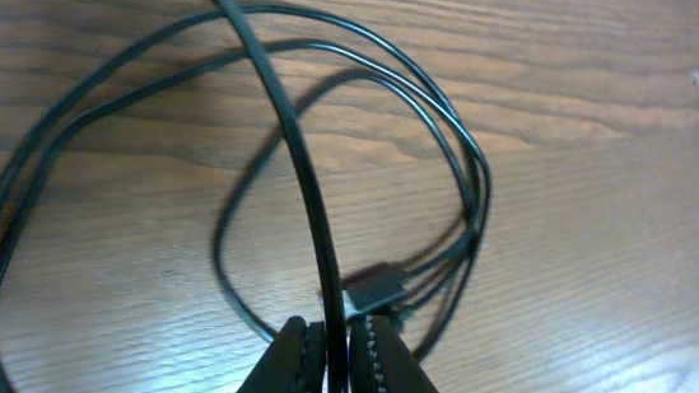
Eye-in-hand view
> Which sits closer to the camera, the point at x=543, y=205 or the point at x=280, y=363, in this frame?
The point at x=280, y=363.
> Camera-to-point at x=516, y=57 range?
Approximately 26.4 cm.
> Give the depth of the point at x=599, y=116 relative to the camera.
Approximately 29.6 cm.
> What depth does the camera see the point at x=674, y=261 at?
Approximately 32.3 cm.
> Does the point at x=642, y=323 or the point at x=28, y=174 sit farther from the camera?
The point at x=642, y=323.
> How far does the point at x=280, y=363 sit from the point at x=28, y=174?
Approximately 13.5 cm.
